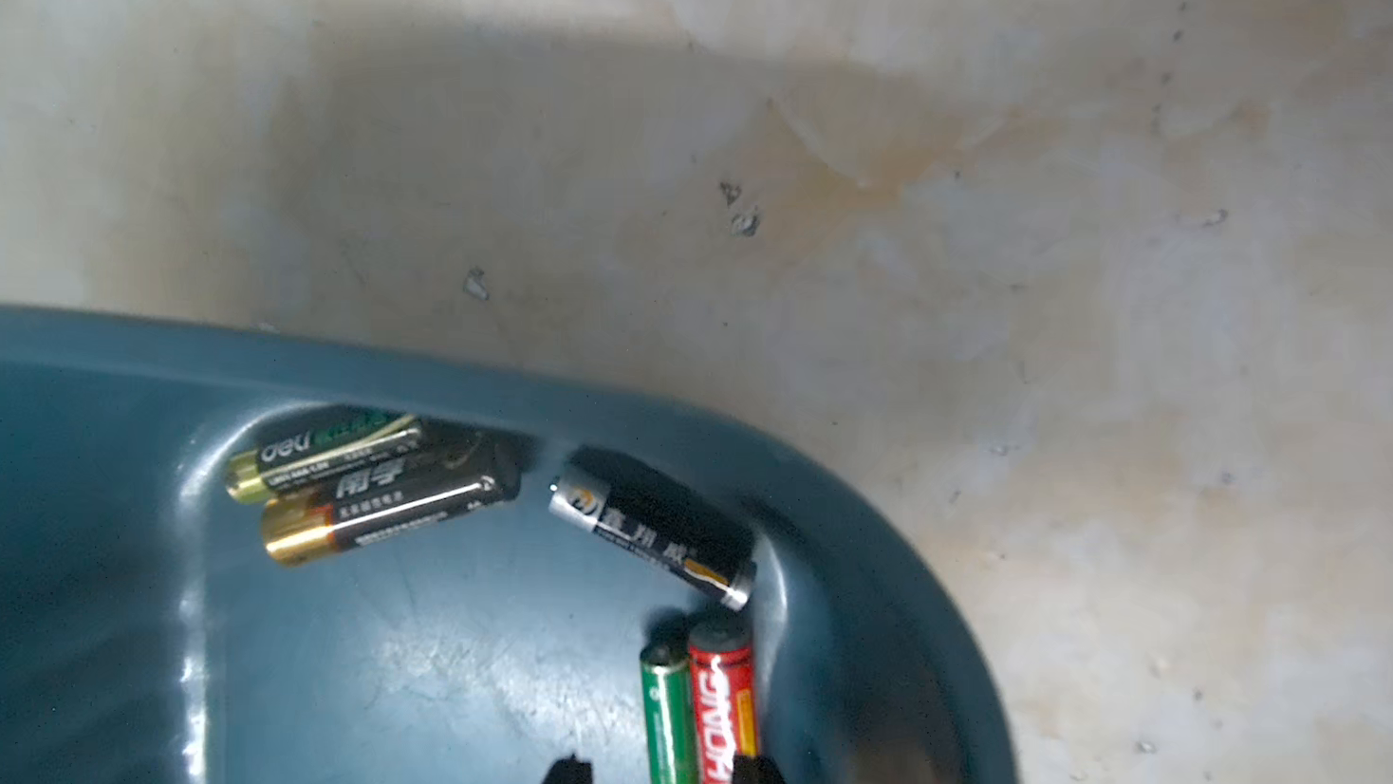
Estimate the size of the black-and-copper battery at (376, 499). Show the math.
True span ≈ 4.9 cm
Edge pixels: (262, 537), (509, 457)
Span in pixels = √((509 − 262)² + (537 − 457)²) = 260 px
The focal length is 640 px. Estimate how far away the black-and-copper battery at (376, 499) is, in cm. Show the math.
Depth = focal length × true span / span in pixels = 640 × 4.9 / 260 = 12.1 cm
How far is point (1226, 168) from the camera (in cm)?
11.6
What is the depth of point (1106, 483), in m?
0.127
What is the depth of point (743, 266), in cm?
12.4
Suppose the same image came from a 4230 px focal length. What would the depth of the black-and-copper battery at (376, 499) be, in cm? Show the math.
Depth = focal length × true span / span in pixels = 4230 × 4.9 / 260 = 79.7 cm
